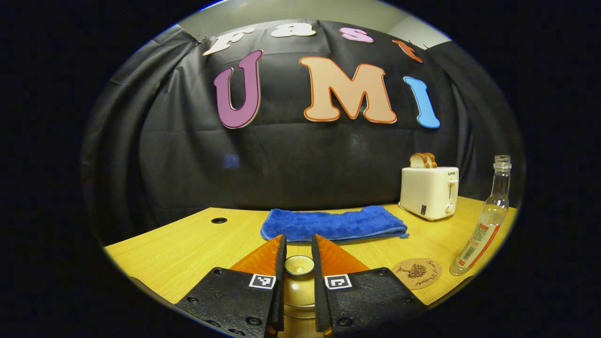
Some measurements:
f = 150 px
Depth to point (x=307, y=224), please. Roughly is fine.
31cm
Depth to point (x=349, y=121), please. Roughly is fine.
45cm
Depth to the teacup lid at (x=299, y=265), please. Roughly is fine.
11cm
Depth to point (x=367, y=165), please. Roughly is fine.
46cm
